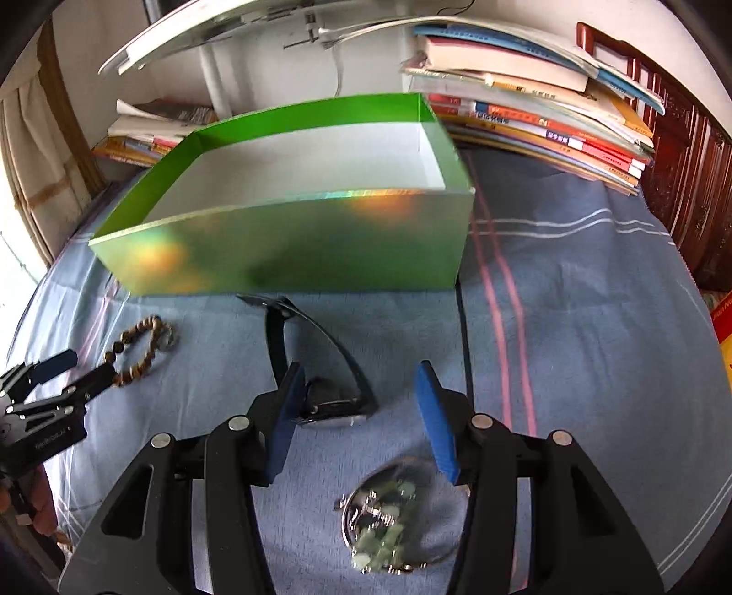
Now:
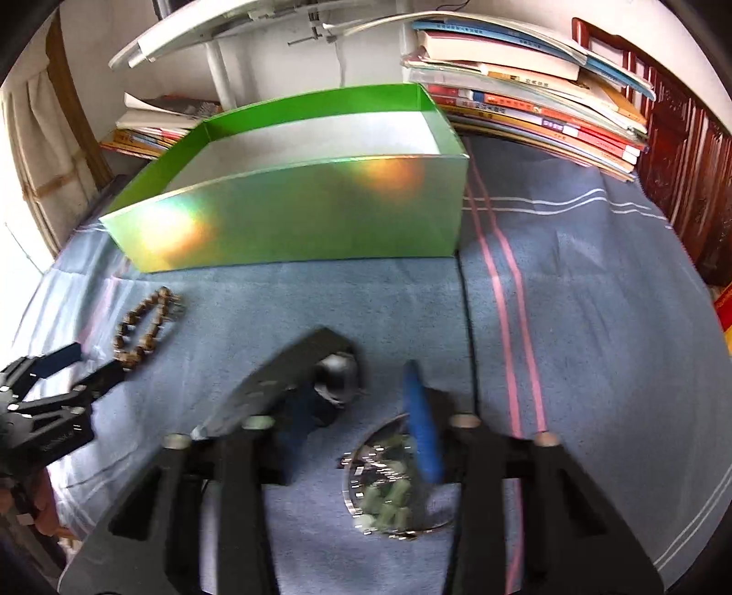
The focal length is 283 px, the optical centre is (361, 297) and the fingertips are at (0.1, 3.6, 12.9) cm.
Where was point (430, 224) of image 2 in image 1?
[431, 258]
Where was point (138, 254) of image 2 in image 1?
[129, 277]
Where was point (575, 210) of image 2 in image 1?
[580, 233]
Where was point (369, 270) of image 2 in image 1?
[366, 305]
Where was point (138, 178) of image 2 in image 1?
[127, 196]
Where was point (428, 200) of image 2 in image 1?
[430, 235]
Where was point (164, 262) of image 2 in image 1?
[155, 286]
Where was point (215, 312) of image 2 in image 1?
[209, 345]
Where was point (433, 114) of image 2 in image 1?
[434, 127]
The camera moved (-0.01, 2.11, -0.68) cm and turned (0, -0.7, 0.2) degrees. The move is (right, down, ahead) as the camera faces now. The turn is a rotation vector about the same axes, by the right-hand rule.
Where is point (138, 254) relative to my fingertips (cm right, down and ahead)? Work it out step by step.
In image 1: (129, 277)
Lens distortion: too large to triangulate
Estimated depth ~ 18.4 cm
Right of the camera ~ -19.1 cm
Down from the camera ~ -3.7 cm
From the fingertips = (right, down, depth) - fingertips = (-19.1, -3.7, 18.4) - (0.1, 3.6, 12.9) = (-19.2, -7.3, 5.5) cm
Between the fingers? no
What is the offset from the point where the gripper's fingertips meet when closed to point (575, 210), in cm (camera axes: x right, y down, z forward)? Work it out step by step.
In image 1: (580, 233)
Lens distortion: too large to triangulate
Estimated depth ~ 18.5 cm
Right of the camera ~ 18.6 cm
Down from the camera ~ -7.6 cm
From the fingertips = (right, down, depth) - fingertips = (18.6, -7.6, 18.5) - (0.1, 3.6, 12.9) = (18.5, -11.2, 5.6) cm
Between the fingers? no
